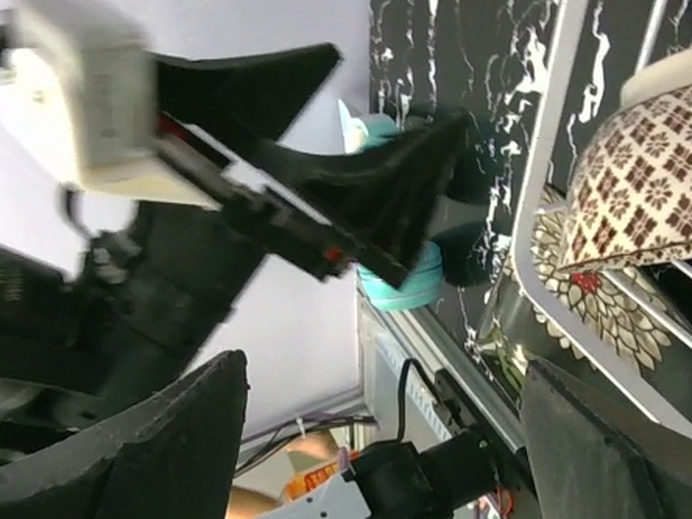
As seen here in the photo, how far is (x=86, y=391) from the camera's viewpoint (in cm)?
24.0

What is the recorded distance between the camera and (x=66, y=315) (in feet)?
0.754

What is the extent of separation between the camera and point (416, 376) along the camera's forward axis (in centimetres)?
71.0

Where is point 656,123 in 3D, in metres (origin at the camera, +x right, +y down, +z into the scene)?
(0.090, -0.039, 0.172)

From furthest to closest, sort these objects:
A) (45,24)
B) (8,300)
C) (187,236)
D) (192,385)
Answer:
(187,236) > (8,300) > (45,24) > (192,385)

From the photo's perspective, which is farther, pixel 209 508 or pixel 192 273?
pixel 192 273

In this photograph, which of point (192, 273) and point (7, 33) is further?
point (192, 273)

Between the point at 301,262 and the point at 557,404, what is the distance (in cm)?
16.1

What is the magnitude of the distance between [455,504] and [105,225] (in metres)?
0.438

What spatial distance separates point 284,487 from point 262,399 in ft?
0.452

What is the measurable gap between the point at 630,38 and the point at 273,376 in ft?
2.203

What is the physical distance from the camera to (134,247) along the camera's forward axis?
0.247m

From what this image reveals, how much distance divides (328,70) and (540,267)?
0.655 feet

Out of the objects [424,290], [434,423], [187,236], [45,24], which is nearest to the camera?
[45,24]

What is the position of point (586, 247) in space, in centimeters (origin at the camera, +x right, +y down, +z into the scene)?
(7.4, -0.4, 18.4)

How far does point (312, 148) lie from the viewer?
672mm

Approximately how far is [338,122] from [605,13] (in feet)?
1.214

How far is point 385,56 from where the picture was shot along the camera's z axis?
1.880 feet

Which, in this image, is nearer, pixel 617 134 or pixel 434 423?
pixel 617 134

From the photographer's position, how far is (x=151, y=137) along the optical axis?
0.196 meters

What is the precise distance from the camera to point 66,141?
179 mm

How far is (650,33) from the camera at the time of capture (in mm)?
300

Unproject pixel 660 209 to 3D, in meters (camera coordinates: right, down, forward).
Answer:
(0.086, -0.014, 0.162)
